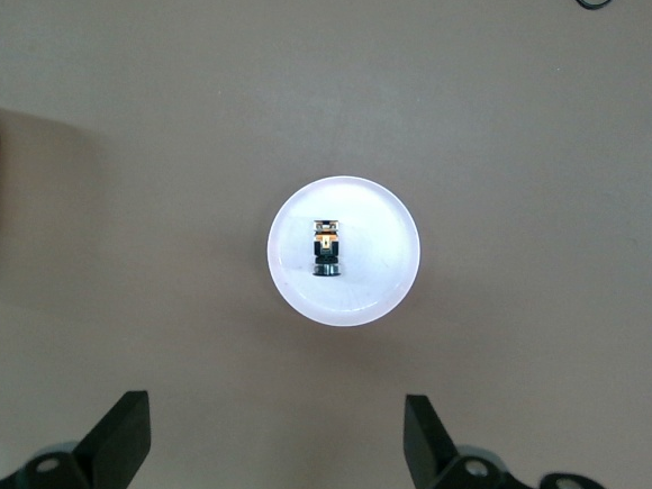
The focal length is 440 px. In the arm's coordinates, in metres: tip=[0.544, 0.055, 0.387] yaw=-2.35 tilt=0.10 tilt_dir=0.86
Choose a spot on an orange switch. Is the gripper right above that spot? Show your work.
Orange switch: at (326, 250)
Spot straight below the gripper: (327, 260)
Error right in the picture ≈ -0.001 m
Error up in the picture ≈ 0.012 m
Picture right, in the arm's axes = (cos(yaw), sin(yaw)) = (cos(-2.35), sin(-2.35)) = (-0.703, -0.711)
Picture up, in the arm's axes = (-sin(yaw), cos(yaw)) = (0.711, -0.703)
Move = error right * picture right + error up * picture up = -0.001 * (-0.703, -0.711) + 0.012 * (0.711, -0.703) = (0.009, -0.008) m
Target = tip + move = (0.544, 0.055) + (0.009, -0.008) = (0.553, 0.047) m
Length of the move = sqrt(0.009^2 + (-0.008)^2) = 0.012 m
Lined up (within 0.02 m)? 0.012 < 0.02, so yes
